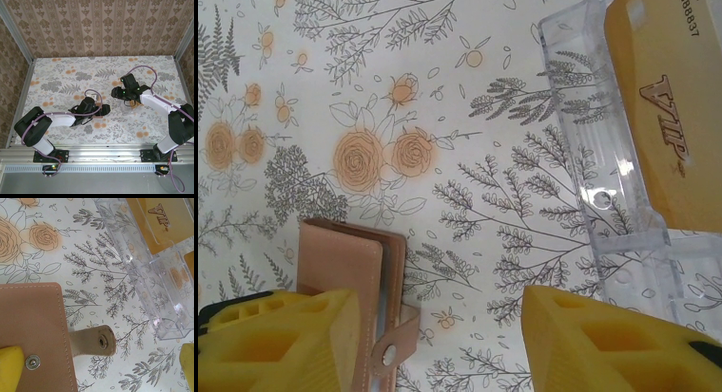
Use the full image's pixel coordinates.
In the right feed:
Input: Does the direction the gripper faces take it within 4 centimeters of the tan card located at (686, 98)? Return a boolean.
Output: false
Input: What's the remaining forward stroke to the tan card located at (686, 98) (centimeters)?
Output: 3.7
